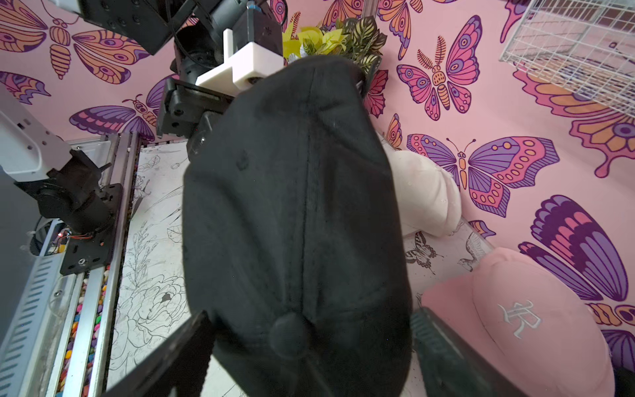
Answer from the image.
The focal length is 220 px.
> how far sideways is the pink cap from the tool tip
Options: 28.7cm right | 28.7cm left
28.7cm right
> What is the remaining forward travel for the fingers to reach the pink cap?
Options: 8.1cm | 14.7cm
14.7cm
